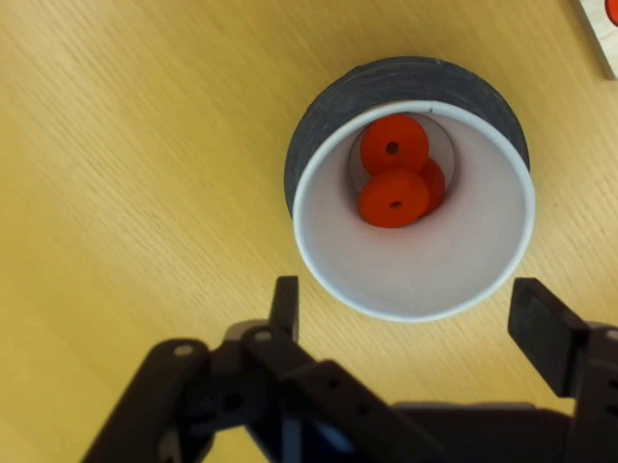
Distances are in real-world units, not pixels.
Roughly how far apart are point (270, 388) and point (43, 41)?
27.9 cm

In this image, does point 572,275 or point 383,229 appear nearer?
point 383,229

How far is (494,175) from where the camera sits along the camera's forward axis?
200 mm

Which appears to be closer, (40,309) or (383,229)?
(383,229)

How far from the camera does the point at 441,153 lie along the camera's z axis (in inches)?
10.58

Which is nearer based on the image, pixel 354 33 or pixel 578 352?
pixel 578 352

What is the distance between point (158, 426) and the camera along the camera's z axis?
0.289ft

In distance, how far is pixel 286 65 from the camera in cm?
27.1

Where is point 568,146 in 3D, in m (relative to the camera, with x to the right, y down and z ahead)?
(0.146, -0.048, 0.263)

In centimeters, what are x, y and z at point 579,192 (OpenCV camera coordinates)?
(15.7, -2.3, 27.1)

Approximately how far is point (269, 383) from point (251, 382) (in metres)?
0.01

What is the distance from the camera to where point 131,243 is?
1.077 feet

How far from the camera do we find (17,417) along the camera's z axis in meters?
0.41

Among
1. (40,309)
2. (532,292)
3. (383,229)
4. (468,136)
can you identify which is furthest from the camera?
(40,309)

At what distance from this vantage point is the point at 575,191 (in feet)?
0.89

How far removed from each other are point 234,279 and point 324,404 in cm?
24.6

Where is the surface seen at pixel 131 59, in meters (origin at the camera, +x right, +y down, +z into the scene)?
(-0.105, -0.102, 0.283)

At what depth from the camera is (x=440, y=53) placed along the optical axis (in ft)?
0.84

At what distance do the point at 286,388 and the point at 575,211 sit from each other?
24.6 centimetres

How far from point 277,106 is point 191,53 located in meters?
0.06

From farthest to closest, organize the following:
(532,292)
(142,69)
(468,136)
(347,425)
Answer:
(142,69) > (468,136) > (532,292) > (347,425)

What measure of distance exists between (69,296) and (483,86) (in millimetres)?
313

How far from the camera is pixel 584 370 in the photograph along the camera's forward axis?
0.10 meters
